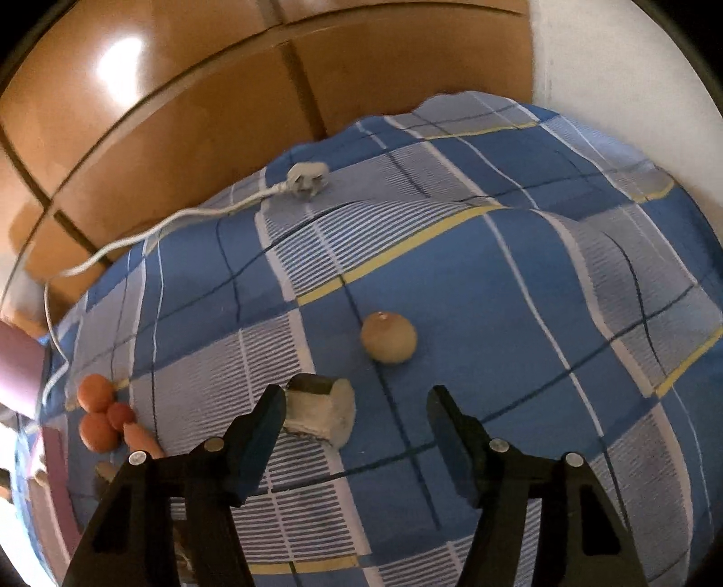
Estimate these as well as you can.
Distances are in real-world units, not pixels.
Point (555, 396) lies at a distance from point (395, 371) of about nine centimetres.
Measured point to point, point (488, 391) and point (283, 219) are seventeen centimetres apart.
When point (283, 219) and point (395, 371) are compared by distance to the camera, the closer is point (395, 371).
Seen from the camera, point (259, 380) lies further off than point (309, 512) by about five centimetres.
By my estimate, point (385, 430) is thirteen centimetres from the camera.
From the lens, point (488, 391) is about twelve centimetres away.
